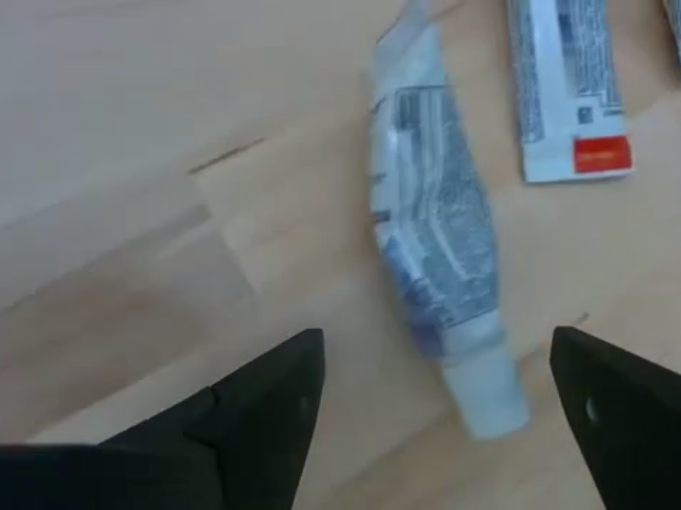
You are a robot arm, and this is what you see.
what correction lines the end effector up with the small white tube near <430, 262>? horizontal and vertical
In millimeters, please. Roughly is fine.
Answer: left by 4 / up by 19
